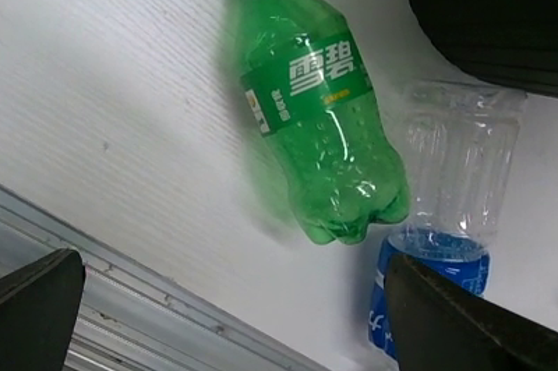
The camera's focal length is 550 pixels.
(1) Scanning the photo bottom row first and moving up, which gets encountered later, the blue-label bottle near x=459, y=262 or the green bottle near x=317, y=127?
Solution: the green bottle
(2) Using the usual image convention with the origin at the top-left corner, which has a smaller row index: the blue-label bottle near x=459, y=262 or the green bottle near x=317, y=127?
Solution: the green bottle
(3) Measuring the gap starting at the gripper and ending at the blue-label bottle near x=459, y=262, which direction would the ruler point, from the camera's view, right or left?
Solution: right
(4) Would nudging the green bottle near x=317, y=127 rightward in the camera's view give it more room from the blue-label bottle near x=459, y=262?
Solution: no
